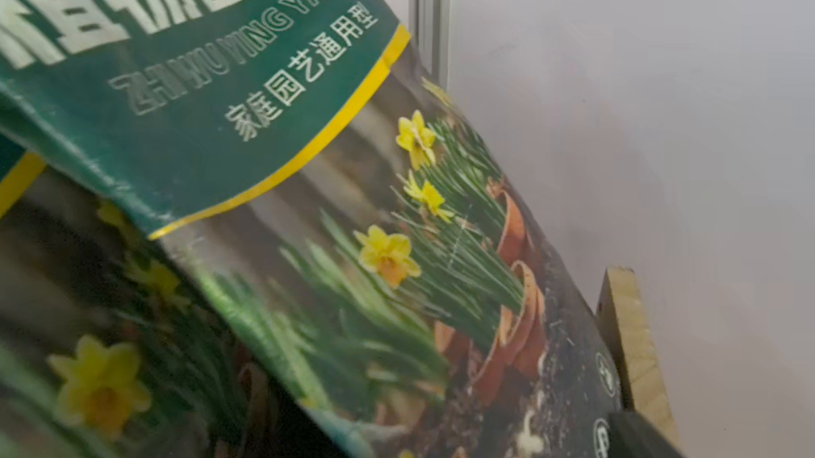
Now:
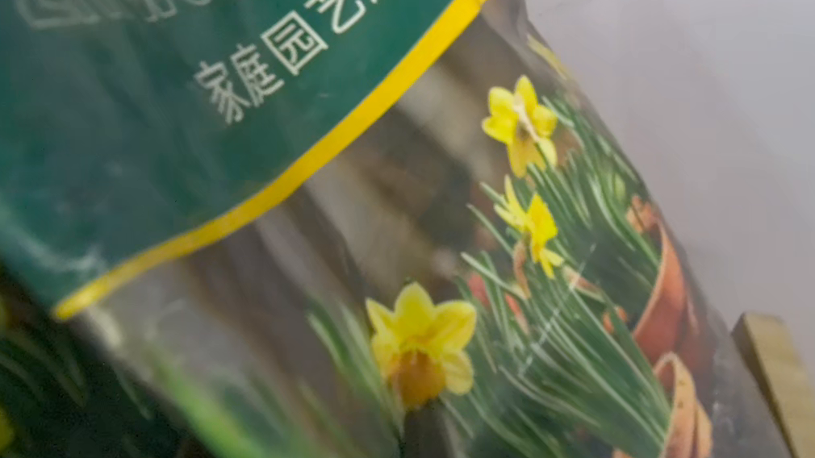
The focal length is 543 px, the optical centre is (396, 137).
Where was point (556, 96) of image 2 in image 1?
[436, 122]
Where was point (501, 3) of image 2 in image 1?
[404, 64]
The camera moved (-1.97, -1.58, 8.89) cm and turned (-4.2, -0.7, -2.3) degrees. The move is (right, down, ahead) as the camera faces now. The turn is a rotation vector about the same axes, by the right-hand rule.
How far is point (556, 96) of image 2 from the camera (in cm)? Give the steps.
Match in image 1: (436, 122)
Lens distortion: small
With the camera's turn undone = (436, 122) rotated by (4.2, 0.7, 2.3) degrees = (444, 84)
Shift in x = 444 - 556 = -112 px
Pixels from centre = 444 - 396 = 48 px
Depth = (focal length · move right - pixels from centre · move ahead) / shift = (543 · (-1.97) - 48 · 8.89) / (-112) = (-1069.71 - 426.72) / (-112) = -1496.43 / (-112) = 13.4 cm
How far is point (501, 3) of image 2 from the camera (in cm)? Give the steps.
Match in image 1: (404, 64)
Lens distortion: small, but non-square pixels can throw off triangulation
Depth ≈ 14.4 cm
